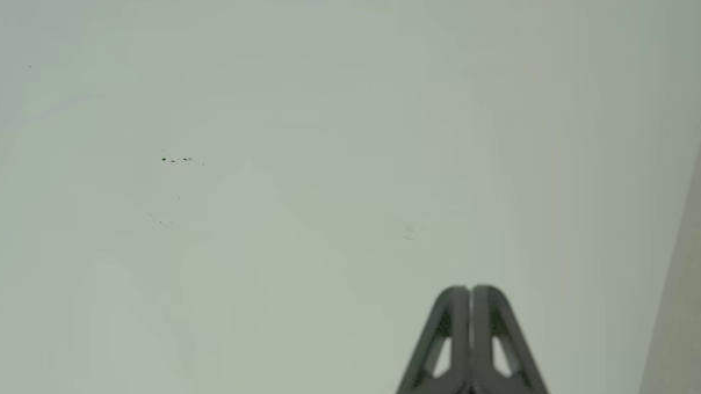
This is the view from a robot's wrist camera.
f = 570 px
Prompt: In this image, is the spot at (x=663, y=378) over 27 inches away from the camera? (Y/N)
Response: N

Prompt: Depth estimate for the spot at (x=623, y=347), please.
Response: Roughly 0.694 meters

